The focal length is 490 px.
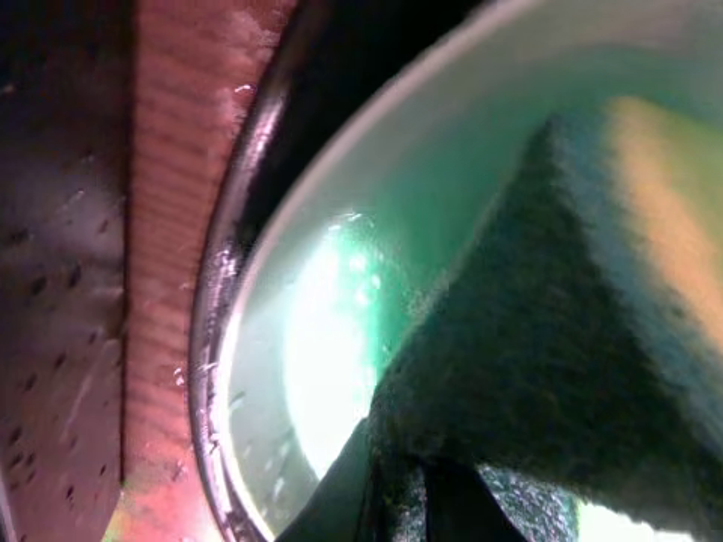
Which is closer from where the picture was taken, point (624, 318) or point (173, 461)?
point (624, 318)

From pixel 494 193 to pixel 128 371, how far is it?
0.095m

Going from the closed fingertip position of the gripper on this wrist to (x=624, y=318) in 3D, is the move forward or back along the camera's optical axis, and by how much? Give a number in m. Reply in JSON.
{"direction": "back", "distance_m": 0.018}

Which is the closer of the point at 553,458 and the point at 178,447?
the point at 553,458

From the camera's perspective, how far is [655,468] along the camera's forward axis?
72mm

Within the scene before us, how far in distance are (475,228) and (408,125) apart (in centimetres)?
2.3

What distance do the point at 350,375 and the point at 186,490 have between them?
7.1cm

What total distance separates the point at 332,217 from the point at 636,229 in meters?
0.055

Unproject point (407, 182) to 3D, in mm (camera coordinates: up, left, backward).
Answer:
(17, -9, -93)

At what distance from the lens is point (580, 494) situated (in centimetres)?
7.5

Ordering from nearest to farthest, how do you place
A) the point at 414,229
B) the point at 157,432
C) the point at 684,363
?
the point at 684,363 → the point at 414,229 → the point at 157,432

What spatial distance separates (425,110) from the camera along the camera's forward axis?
0.085m

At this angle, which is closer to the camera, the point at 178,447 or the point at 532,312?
the point at 532,312

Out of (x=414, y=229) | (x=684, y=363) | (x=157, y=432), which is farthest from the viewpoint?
(x=157, y=432)

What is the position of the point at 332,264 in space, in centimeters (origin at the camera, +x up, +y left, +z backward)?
(0.1, 0.6, -10.1)

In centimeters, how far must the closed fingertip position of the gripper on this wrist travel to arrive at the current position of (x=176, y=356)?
5.7

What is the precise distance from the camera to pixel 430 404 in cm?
7.9

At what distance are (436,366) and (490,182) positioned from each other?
3.6 cm

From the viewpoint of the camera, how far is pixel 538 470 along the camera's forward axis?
7.6 centimetres

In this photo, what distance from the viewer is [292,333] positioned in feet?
0.358

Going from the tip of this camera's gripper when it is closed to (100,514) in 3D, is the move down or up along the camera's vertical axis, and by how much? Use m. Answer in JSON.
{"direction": "down", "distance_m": 0.037}

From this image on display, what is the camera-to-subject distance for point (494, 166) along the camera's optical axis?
0.090 meters

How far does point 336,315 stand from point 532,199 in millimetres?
48

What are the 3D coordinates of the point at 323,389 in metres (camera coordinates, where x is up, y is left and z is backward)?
(-0.028, 0.009, -0.116)

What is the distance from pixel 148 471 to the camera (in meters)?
0.146

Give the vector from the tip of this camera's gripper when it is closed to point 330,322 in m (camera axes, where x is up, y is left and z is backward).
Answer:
(0.023, 0.014, -0.014)

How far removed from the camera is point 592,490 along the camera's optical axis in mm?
74
